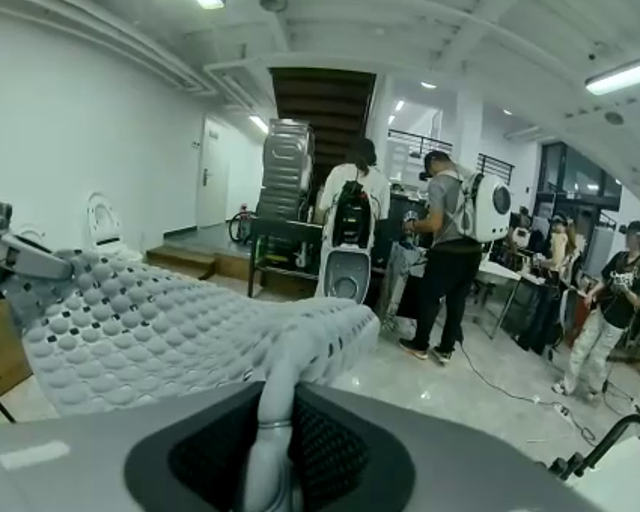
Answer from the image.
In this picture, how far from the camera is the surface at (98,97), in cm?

Looks like 126.8 cm.

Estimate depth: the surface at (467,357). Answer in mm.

About 1863 mm.

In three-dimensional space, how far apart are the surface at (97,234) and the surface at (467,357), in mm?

~3635 mm

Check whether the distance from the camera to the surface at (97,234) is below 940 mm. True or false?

false

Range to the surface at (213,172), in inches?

Around 147.5 in.

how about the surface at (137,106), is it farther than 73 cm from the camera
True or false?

true

